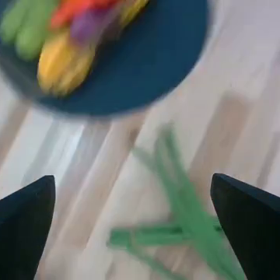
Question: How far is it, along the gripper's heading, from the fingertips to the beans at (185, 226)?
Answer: 18.6 cm.

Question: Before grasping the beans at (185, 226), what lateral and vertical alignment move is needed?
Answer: Right: 9.2 cm and down: 16.9 cm.

